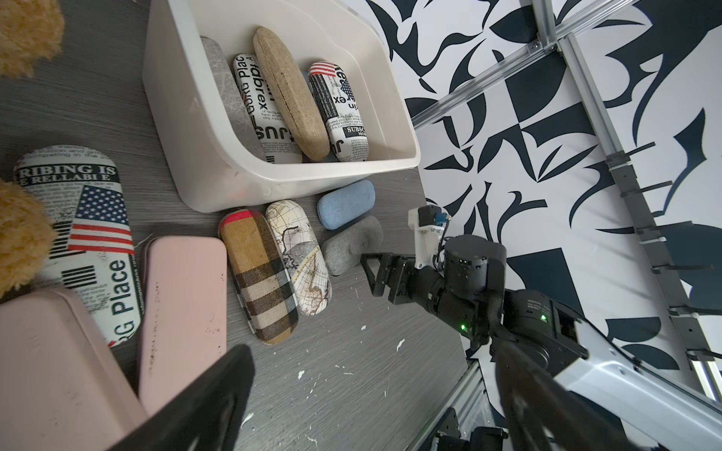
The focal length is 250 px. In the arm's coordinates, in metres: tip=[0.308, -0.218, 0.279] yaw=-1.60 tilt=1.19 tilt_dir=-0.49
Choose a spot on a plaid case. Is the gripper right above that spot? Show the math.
Plaid case: pixel (261, 280)
Spot straight below the gripper: (180, 364)
Error right in the image ~ 0.055 m
Error up in the image ~ 0.082 m
Image right, in the arm's axes = (cos(yaw), sin(yaw)) = (cos(-1.60), sin(-1.60)) = (-0.029, -1.000)
Image up, in the arm's axes = (-sin(yaw), cos(yaw)) = (1.000, -0.029)
Move = error right * image right + error up * image up = 0.055 * (-0.029, -1.000) + 0.082 * (1.000, -0.029) = (0.080, -0.057) m
Target = tip + move = (0.308, -0.218) + (0.080, -0.057) = (0.388, -0.275) m
Distance to move = sqrt(0.080**2 + (-0.057)**2) = 0.098 m
Lined up (within 0.02 m)? 0.098 >= 0.02, so no
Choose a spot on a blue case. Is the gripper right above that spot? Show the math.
Blue case: pixel (347, 202)
Spot straight below the gripper: (180, 364)
Error right in the image ~ 0.177 m
Error up in the image ~ 0.237 m
Image right, in the arm's axes = (cos(yaw), sin(yaw)) = (cos(-1.60), sin(-1.60)) = (-0.029, -1.000)
Image up, in the arm's axes = (-sin(yaw), cos(yaw)) = (1.000, -0.029)
Move = error right * image right + error up * image up = 0.177 * (-0.029, -1.000) + 0.237 * (1.000, -0.029) = (0.232, -0.184) m
Target = tip + move = (0.308, -0.218) + (0.232, -0.184) = (0.540, -0.402) m
Distance to move = sqrt(0.232**2 + (-0.184)**2) = 0.296 m
Lined up (within 0.02 m)? 0.296 >= 0.02, so no
